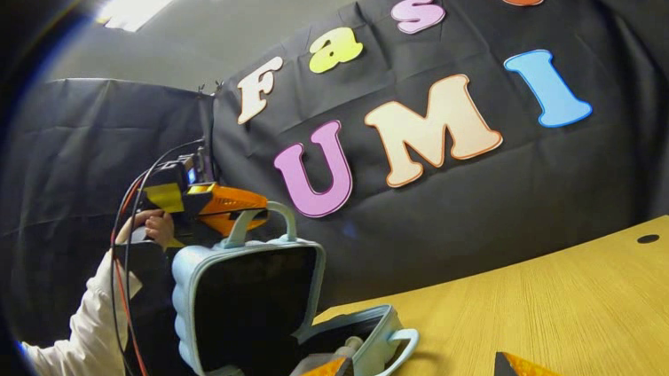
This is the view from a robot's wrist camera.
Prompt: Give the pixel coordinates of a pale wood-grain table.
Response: (x=609, y=314)

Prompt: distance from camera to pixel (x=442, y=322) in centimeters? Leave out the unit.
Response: 44.1

